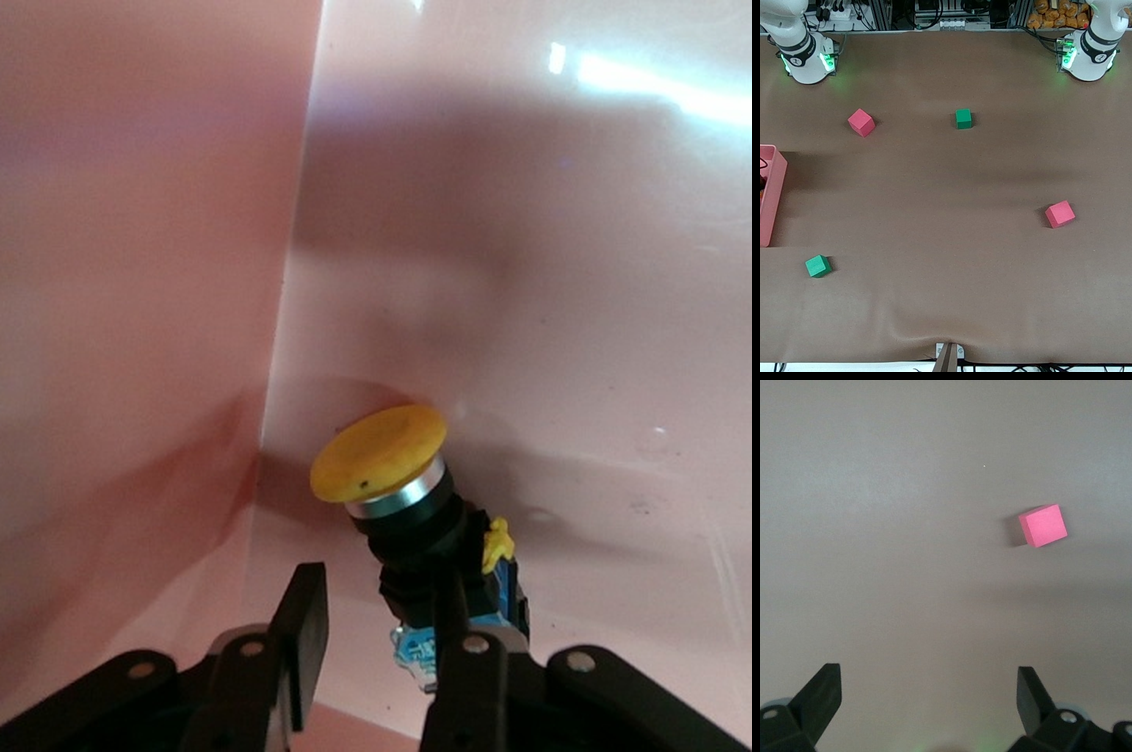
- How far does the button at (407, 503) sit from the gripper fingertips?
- Looks like 3.1 centimeters.
